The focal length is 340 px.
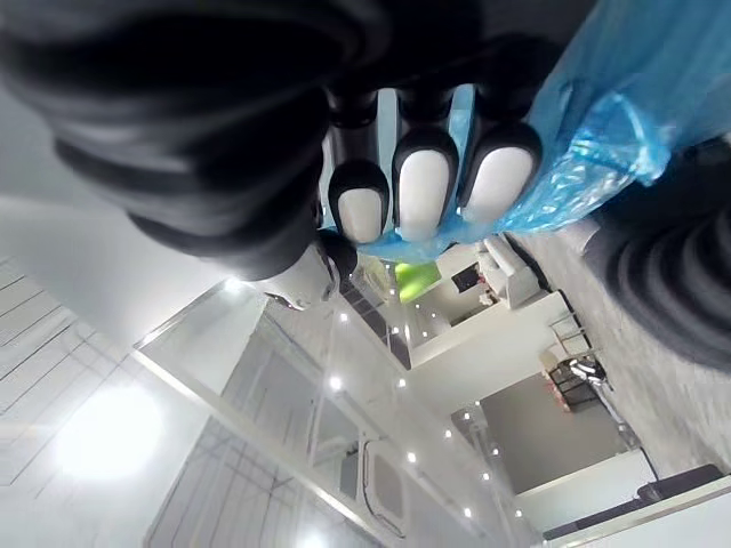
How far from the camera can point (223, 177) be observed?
0.177ft

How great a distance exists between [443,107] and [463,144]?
32 mm

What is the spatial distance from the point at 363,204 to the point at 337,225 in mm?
15

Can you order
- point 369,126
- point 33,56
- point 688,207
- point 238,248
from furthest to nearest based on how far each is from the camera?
point 688,207 → point 369,126 → point 238,248 → point 33,56

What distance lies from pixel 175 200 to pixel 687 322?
288mm

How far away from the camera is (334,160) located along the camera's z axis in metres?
0.11

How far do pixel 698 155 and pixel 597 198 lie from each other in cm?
15.5

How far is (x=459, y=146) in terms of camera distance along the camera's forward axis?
0.12 m

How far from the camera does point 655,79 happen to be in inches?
4.89

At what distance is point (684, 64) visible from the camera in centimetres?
12.2

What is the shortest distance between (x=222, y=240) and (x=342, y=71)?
3.7 centimetres

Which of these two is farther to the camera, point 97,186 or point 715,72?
point 715,72

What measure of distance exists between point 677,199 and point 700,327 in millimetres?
96

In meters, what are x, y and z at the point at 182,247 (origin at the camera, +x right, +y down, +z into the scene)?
(-0.034, -0.008, 0.068)

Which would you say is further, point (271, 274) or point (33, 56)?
point (271, 274)

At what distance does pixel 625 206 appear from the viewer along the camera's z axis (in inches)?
10.61

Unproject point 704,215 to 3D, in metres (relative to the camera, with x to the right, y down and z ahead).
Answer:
(0.233, -0.048, 0.227)

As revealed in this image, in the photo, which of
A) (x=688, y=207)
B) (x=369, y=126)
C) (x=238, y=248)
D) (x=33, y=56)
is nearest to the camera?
(x=33, y=56)

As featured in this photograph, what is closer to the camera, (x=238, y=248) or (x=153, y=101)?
(x=153, y=101)

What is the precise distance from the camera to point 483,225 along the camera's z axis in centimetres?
13.3

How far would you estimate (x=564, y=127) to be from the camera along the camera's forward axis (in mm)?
125

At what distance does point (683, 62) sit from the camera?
0.12m

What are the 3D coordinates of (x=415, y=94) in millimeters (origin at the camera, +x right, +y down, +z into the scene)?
(14, -47, 84)
